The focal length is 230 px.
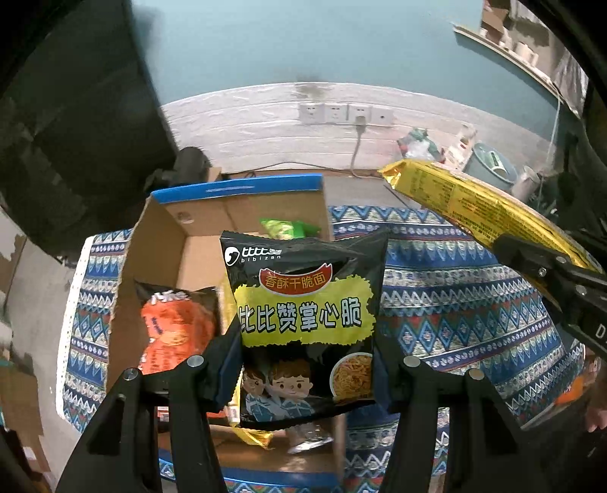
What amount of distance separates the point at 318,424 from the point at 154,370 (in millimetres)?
161

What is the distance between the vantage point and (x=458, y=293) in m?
0.30

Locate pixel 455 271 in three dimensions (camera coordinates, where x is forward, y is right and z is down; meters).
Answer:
(0.320, 0.249, 0.026)

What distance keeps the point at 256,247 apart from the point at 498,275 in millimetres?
436

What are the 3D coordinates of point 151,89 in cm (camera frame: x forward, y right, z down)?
(51.7, -51.8, -56.9)

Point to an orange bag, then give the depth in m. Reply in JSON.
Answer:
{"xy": [178, 326], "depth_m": 0.173}

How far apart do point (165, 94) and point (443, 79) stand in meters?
0.98

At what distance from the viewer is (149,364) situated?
0.487ft

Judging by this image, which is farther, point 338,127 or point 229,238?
point 338,127

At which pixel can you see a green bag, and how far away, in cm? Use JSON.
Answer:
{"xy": [285, 228], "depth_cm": 25.7}

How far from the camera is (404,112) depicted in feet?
2.20

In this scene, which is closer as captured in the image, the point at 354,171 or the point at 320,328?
the point at 320,328

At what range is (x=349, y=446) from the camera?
0.19 metres

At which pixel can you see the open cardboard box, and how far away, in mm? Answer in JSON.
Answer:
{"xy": [159, 243], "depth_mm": 275}

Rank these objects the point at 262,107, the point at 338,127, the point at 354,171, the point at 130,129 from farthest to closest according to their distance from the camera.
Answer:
the point at 354,171
the point at 338,127
the point at 262,107
the point at 130,129

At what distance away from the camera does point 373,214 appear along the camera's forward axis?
0.35m

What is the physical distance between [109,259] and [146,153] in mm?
458

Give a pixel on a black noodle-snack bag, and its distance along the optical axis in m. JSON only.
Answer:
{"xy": [304, 311], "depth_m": 0.098}

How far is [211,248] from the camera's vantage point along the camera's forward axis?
0.34m

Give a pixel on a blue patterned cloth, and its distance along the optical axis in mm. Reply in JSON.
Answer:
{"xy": [455, 303], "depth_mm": 295}

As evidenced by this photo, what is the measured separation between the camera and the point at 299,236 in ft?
0.83

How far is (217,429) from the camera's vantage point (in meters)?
0.21

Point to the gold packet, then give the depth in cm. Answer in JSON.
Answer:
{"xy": [467, 201], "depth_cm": 12.5}
